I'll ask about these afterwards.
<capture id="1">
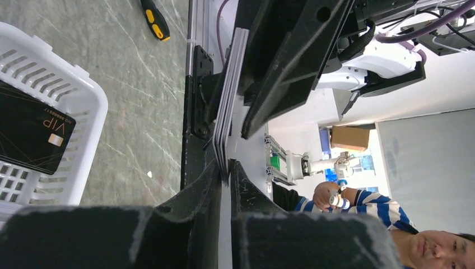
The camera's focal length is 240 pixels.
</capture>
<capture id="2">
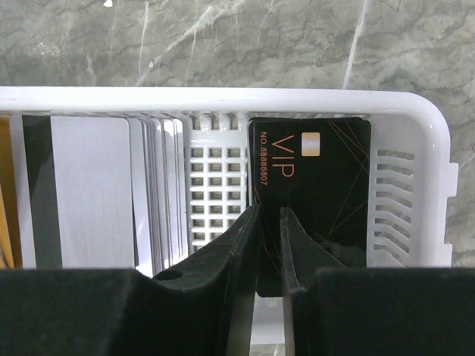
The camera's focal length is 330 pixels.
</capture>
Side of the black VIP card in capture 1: left.
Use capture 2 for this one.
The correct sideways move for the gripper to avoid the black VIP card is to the left.
